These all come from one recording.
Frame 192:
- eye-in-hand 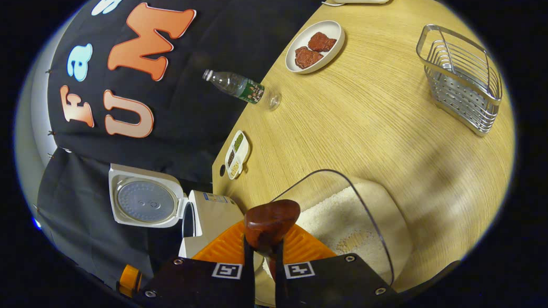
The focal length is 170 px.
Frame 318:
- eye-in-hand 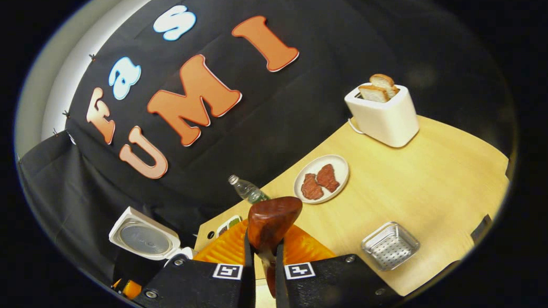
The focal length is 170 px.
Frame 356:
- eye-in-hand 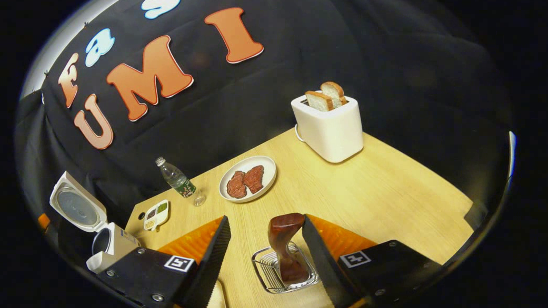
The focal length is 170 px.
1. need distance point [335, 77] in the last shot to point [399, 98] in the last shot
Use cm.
approx. 33.8 centimeters
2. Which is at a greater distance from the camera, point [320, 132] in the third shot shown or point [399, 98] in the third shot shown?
point [399, 98] in the third shot shown
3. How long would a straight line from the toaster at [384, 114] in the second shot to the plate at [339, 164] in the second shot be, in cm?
approx. 24.2 centimeters
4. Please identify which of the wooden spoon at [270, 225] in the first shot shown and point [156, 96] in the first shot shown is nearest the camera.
the wooden spoon at [270, 225] in the first shot shown
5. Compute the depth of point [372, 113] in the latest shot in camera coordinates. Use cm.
approx. 75.6 centimeters
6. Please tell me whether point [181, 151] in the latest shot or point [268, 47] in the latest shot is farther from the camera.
point [181, 151] in the latest shot
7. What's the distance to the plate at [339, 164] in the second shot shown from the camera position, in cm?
approx. 52.1 centimeters
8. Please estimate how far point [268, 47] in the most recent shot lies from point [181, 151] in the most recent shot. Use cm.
approx. 65.9 centimeters
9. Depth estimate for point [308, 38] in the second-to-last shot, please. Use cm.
approx. 56.5 centimeters
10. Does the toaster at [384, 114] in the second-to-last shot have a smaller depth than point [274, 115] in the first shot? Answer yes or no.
yes
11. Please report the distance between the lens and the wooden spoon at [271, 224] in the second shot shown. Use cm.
approx. 8.6 centimeters
